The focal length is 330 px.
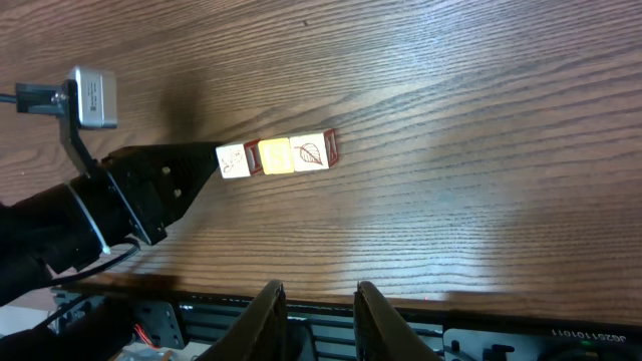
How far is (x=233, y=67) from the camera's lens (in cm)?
30.3

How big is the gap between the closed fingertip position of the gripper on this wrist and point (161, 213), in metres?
0.198

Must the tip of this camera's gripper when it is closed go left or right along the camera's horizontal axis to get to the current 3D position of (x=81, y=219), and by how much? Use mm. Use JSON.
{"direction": "left", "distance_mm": 168}

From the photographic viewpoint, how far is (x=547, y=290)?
0.261m

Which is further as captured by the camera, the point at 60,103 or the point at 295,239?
the point at 295,239

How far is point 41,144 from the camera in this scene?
0.433 metres

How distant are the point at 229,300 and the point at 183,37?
0.287m

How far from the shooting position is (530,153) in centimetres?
23.9

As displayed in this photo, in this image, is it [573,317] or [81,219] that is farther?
[573,317]

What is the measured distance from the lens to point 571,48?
0.214 m

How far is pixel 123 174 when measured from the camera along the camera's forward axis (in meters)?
0.236

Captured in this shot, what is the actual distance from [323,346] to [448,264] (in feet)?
0.512

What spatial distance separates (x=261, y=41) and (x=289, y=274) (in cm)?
23.2

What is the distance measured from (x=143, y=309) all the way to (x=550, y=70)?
485mm

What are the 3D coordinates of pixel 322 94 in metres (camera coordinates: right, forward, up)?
(0.004, 0.281, 0.073)

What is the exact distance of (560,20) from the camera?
0.694ft

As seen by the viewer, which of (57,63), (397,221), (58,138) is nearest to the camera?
(397,221)

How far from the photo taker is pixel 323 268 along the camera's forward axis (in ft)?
1.082

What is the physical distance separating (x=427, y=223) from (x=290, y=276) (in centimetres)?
15.6

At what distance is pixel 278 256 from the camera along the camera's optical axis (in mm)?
346

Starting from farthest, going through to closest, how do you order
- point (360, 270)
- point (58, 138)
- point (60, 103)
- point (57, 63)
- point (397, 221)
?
point (58, 138) > point (57, 63) > point (360, 270) > point (397, 221) > point (60, 103)

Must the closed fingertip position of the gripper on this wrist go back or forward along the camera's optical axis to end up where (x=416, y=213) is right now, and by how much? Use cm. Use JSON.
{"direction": "forward", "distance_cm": 18.6}

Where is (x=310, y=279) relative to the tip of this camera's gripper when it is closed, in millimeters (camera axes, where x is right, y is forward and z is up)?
(-8, 245, -70)

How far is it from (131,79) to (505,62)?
35.5cm

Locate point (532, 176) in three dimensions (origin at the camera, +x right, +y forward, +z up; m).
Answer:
(0.161, 0.242, 0.002)

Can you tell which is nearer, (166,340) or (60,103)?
(60,103)

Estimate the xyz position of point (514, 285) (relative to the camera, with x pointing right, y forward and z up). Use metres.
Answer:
(0.163, 0.269, -0.089)
